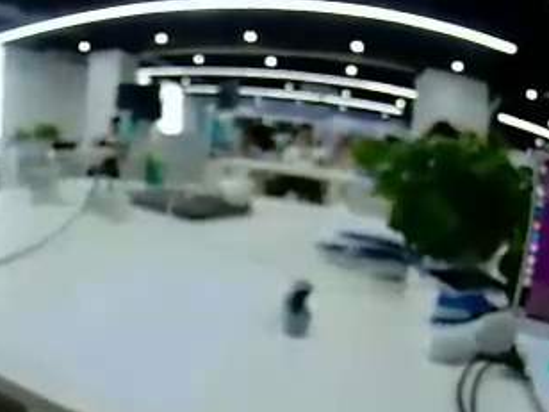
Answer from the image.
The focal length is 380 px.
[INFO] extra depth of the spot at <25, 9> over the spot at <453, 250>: 329.8 cm
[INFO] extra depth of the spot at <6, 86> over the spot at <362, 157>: 365.2 cm
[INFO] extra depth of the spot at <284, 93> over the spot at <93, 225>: 549.5 cm
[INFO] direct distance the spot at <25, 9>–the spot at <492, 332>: 567.4 cm
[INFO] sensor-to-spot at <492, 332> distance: 39.1 cm
